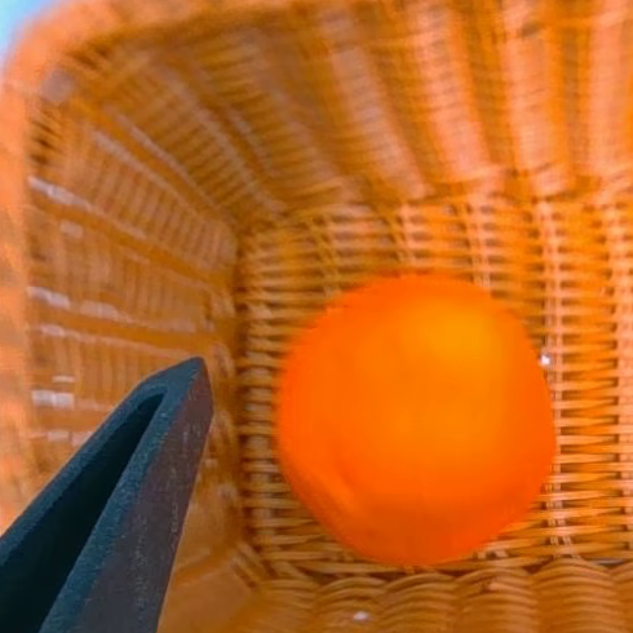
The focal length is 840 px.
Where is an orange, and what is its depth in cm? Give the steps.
Pixel: (416, 435)
Opposite edges: (332, 305), (498, 533)
Size in the image = sqrt((498 - 332)^2 + (533 - 305)^2) = 282 px
Actual size: about 7.0 cm
Depth = focal length * actual size / size in the image = 840 * 7.0 / 282 = 20.9 cm
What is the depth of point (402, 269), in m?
0.28
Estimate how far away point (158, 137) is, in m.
0.24
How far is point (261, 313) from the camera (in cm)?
27.7
